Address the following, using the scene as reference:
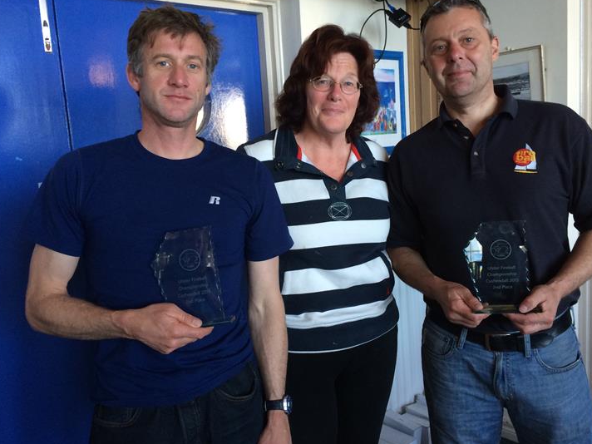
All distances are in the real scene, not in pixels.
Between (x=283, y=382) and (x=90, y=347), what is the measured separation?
876mm

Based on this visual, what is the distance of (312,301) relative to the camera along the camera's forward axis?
1595 mm

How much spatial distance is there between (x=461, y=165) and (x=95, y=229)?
1.09 meters

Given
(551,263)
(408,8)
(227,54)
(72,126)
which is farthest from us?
(408,8)

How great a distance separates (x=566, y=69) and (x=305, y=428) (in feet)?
6.55

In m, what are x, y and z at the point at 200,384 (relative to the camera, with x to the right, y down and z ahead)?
(-0.24, 0.42, 1.29)

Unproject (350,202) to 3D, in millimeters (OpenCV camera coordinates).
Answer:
(179, -65, 1645)

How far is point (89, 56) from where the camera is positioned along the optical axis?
6.35 feet

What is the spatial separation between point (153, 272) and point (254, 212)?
1.08 feet

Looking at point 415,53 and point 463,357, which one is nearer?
point 463,357

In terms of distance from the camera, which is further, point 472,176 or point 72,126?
point 72,126

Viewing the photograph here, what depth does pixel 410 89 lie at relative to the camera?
113 inches

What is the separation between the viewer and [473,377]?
1.57m

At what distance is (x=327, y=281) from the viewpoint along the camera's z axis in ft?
5.27

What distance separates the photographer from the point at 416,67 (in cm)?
282

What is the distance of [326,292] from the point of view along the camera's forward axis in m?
1.60

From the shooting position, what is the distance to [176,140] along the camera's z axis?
1.36 meters

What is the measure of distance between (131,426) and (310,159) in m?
0.95

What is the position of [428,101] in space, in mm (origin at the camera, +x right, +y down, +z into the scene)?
(747, -682, 2810)

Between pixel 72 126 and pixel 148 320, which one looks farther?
pixel 72 126

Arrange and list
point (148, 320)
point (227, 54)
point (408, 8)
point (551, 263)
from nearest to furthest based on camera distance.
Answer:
point (148, 320)
point (551, 263)
point (227, 54)
point (408, 8)

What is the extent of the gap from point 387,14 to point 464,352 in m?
1.78

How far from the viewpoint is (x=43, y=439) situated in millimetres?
1911
